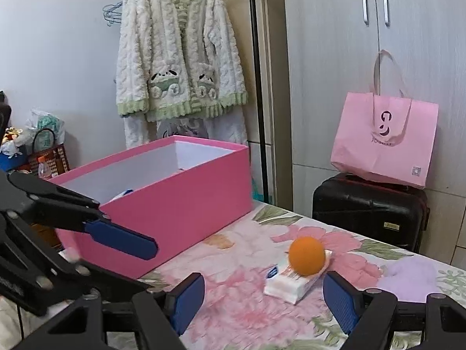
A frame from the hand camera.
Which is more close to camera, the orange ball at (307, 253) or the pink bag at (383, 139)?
orange ball
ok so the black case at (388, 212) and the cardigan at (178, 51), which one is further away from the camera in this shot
cardigan
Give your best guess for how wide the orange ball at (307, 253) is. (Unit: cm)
3.8
